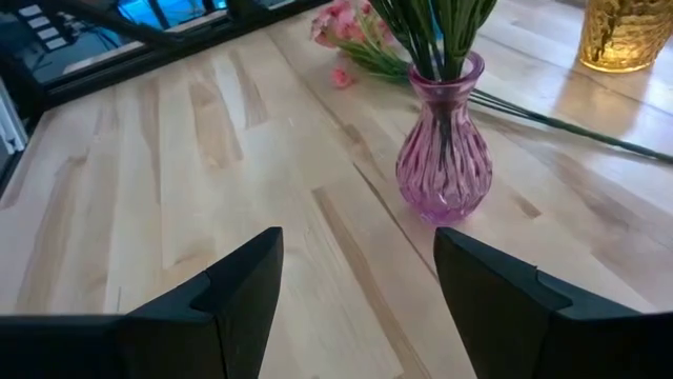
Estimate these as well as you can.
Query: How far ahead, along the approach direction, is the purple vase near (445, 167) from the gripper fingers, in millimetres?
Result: 92 mm.
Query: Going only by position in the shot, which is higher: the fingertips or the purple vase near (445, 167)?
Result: The purple vase near (445, 167).
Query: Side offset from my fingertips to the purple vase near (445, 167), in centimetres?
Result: Right by 5.3 cm.
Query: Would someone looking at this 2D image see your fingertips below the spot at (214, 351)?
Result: No.
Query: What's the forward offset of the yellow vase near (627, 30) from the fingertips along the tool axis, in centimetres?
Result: 21.7 cm.
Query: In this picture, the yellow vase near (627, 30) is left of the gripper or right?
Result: Right.
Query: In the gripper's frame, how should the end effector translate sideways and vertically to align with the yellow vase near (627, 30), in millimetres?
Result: Right by 235 mm; up by 78 mm.
